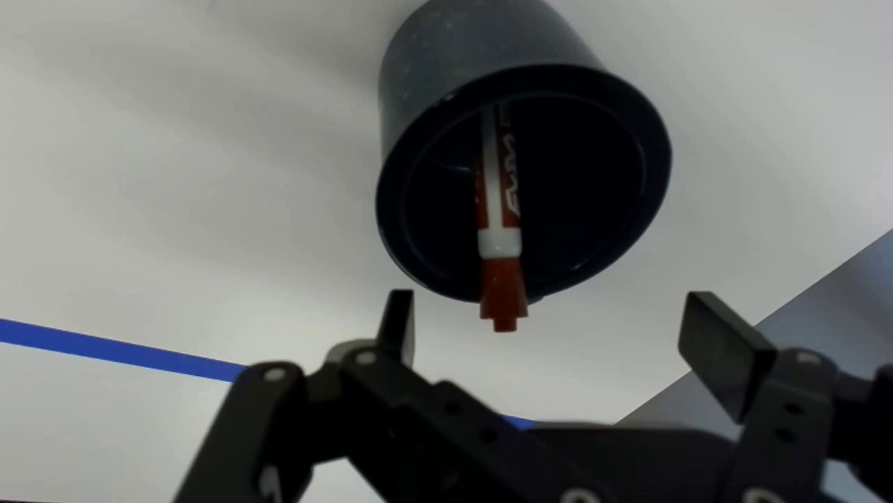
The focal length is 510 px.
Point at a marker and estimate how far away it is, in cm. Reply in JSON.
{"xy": [504, 294], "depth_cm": 18.7}
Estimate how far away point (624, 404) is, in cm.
49.7
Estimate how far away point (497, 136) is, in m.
0.195
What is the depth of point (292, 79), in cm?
23.3
